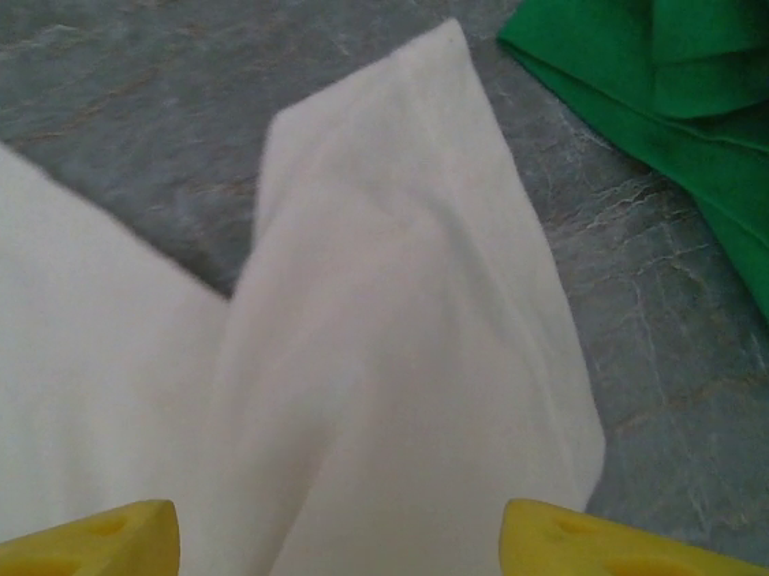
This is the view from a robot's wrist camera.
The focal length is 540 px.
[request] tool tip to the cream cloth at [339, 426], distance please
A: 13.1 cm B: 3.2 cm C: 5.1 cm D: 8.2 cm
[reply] C: 5.1 cm
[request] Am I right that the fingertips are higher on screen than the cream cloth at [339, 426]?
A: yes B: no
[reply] B: no
